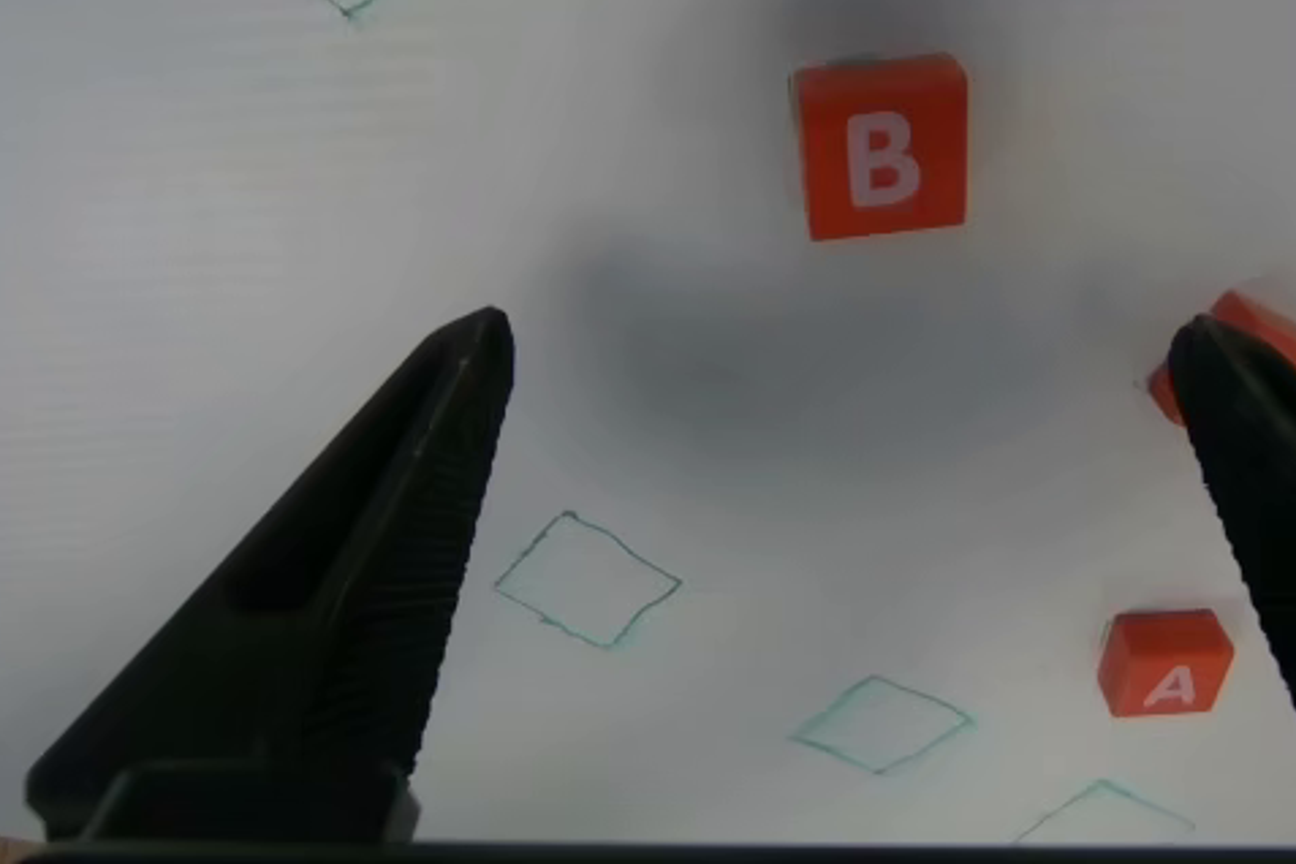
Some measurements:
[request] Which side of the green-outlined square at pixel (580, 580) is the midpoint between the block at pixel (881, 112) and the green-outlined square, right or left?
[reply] right
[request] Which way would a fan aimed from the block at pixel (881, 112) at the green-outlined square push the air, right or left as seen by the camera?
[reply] left
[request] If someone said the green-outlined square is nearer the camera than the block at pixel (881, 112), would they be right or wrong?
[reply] wrong
